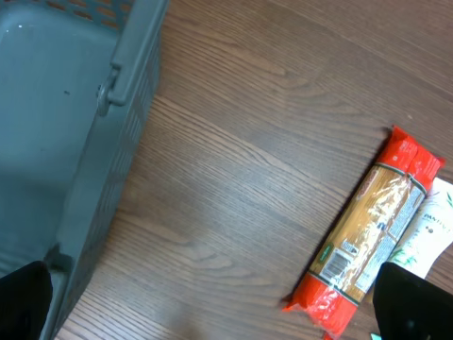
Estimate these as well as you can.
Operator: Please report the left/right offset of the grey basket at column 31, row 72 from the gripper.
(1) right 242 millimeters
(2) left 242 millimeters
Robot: (2) left 242 millimeters
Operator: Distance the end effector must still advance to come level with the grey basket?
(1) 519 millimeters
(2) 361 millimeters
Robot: (2) 361 millimeters
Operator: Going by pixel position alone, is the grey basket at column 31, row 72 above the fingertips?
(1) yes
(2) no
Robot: (1) yes
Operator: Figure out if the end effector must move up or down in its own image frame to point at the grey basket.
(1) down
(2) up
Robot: (2) up
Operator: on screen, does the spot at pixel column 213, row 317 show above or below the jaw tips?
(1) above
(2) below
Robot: (2) below
